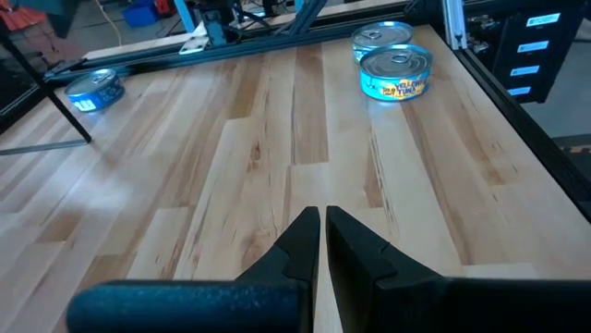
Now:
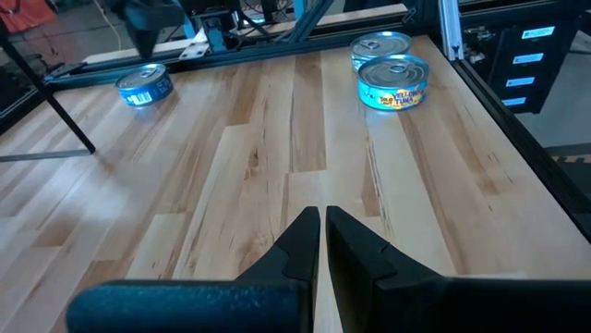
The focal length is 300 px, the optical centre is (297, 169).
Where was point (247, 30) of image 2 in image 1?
[247, 23]
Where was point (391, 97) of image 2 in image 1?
[394, 87]
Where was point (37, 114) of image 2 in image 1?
[38, 111]
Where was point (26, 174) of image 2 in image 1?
[27, 172]
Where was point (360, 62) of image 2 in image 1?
[362, 53]
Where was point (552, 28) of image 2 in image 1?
[558, 14]
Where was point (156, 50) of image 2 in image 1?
[156, 45]
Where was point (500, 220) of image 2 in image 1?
[505, 210]
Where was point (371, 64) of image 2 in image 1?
[373, 54]
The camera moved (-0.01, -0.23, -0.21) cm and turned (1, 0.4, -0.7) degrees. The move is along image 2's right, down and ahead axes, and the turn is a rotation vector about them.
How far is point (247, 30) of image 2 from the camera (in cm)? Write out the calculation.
In image 1: (247, 23)
Lens distortion: small
Without the rotation = (247, 23) rotated by (-1, -0.4, 0.7) degrees = (247, 29)
Disparity in y = 29 − 30 = -1 px, too small to triangulate
Depth by eye ≈ 57.4 cm
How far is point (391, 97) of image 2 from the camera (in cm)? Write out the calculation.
In image 1: (394, 87)
Lens distortion: small
Without the rotation = (394, 87) rotated by (-1, -0.4, 0.7) degrees = (392, 94)
Disparity in y = 94 − 97 = -3 px, too small to triangulate
Depth by eye ≈ 34.8 cm
